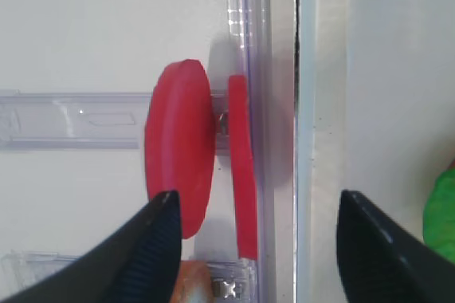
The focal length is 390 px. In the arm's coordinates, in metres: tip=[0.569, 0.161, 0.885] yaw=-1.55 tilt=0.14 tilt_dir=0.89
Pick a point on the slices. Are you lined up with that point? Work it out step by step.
Slices: pixel (179, 146)
Going straight down, the gripper lands at: (275, 115)
Error right in the image ≈ -0.034 m
Error up in the image ≈ 0.007 m (as if seen from straight overhead; perspective puts the point's pixel below the landing spot)
Image right, in the arm's axes = (cos(yaw), sin(yaw)) = (cos(-1.55), sin(-1.55)) = (0.021, -1.000)
Image up, in the arm's axes = (-sin(yaw), cos(yaw)) = (1.000, 0.021)
Move = error right × image right + error up × image up = -0.034 × (0.021, -1.000) + 0.007 × (1.000, 0.021) = (0.006, 0.034) m
New position = tip + move = (0.569, 0.161) + (0.006, 0.034) = (0.575, 0.195) m
Length of the move = √(0.006² + 0.034²) = 0.035 m
Lined up (within 0.02 m)? 0.035 ≥ 0.02, so no
